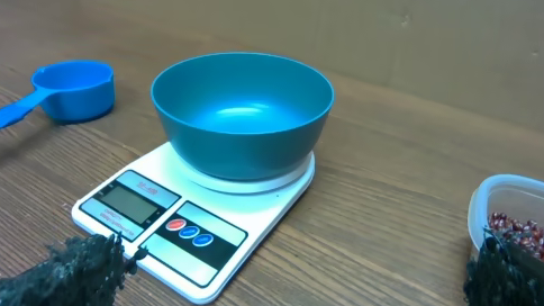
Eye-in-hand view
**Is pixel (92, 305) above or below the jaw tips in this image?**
In the image, pixel (92, 305) is below the jaw tips.

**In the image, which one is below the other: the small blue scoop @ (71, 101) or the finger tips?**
The finger tips appear below the small blue scoop @ (71, 101) in the image.

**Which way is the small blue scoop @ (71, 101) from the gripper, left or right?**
My answer: left.

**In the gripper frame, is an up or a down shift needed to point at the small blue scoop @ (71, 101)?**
It's down.

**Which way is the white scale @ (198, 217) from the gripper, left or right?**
My answer: left.

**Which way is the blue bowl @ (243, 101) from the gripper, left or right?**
My answer: left.

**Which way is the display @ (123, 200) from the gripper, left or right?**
My answer: left.

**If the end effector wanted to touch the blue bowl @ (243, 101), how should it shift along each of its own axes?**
Go 2.7 in to the left, 3.3 in down and 12.6 in forward.

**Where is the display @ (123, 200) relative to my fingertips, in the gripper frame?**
In the end effector's own frame, reaching the display @ (123, 200) takes a move of 6.1 in to the left, 4.8 in down and 7.3 in forward.

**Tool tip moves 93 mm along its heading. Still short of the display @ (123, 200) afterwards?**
yes

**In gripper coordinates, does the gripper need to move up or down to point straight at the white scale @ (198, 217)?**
The gripper should go down.

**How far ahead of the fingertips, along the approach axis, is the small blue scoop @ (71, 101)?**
About 12.5 in.

